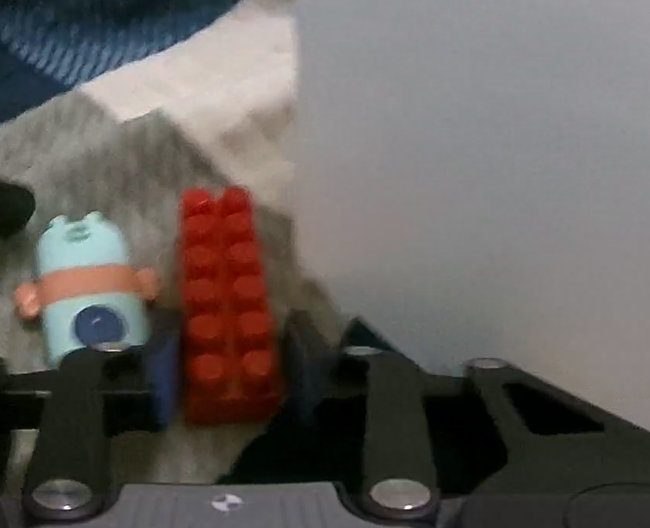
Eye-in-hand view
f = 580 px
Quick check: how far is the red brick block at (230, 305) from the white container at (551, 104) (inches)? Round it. roughly 4 inches
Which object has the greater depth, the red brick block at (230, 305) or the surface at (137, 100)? I think the surface at (137, 100).
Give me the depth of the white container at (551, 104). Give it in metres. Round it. Maybe 0.08 metres.
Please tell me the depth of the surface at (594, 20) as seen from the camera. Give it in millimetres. That's 66 millimetres.
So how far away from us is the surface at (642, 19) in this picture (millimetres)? Looks like 60 millimetres.
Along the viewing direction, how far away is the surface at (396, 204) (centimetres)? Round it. 13 centimetres or so.
